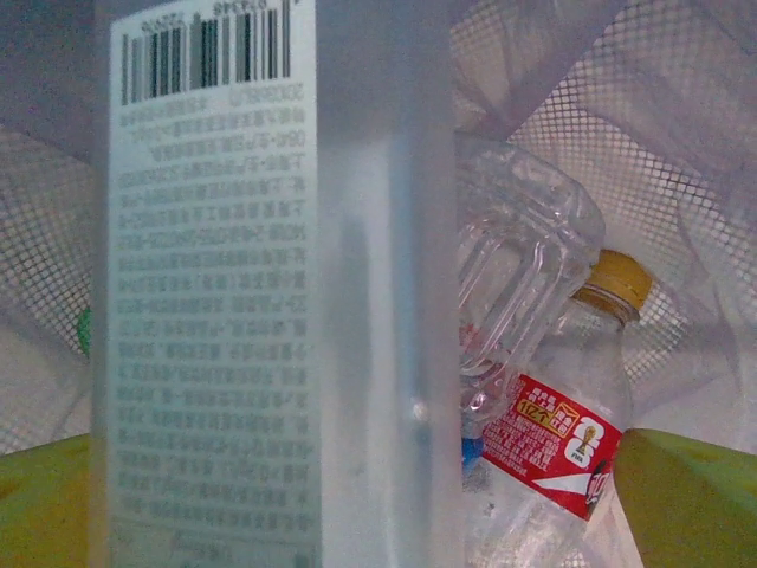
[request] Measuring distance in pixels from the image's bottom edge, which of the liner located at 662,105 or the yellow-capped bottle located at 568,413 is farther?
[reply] the liner
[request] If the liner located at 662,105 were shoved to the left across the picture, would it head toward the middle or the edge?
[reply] the middle
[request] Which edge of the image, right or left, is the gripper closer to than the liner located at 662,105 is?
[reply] left
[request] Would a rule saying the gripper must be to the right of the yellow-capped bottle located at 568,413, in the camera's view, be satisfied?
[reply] no
